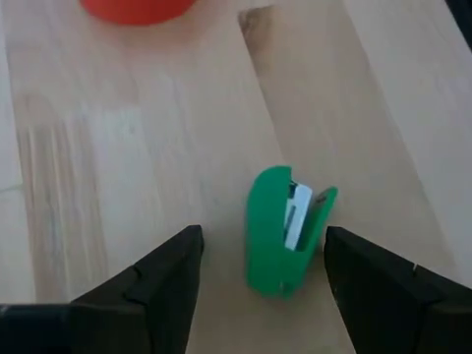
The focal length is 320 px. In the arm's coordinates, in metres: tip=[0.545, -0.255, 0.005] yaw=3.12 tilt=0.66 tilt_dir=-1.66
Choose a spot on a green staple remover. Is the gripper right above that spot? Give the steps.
Green staple remover: pixel (279, 231)
Spot straight below the gripper: (260, 235)
Offset right in the image: about 0.004 m
Offset up in the image: about -0.001 m
Image right, in the arm's axes = (cos(yaw), sin(yaw)) = (cos(3.12), sin(3.12)) = (-1.000, 0.022)
Image up, in the arm's axes = (-sin(yaw), cos(yaw)) = (-0.022, -1.000)
Move = offset right * image right + offset up * image up = 0.004 * (-1.000, 0.022) + (-0.001) * (-0.022, -1.000) = (-0.004, 0.001) m
Target = tip + move = (0.545, -0.255) + (-0.004, 0.001) = (0.541, -0.254) m
Length of the move = sqrt((-0.004)^2 + 0.001^2) = 0.004 m
Lined up (within 0.02 m)? 0.004 < 0.02, so yes
